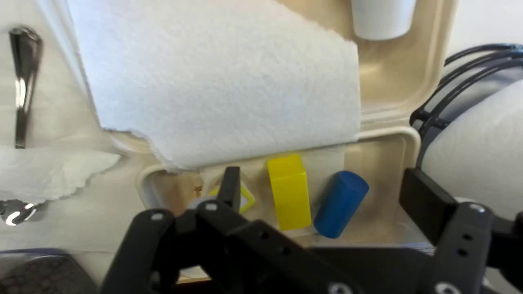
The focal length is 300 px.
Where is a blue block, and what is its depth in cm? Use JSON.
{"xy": [340, 204], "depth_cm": 26.3}
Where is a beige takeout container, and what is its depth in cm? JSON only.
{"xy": [403, 132], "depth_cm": 23.0}
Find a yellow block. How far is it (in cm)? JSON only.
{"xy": [290, 195], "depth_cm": 25.0}
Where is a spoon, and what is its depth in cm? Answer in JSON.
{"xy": [25, 85], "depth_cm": 22.4}
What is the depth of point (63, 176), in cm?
26.1
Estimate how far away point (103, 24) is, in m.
0.183
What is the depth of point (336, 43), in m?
0.226
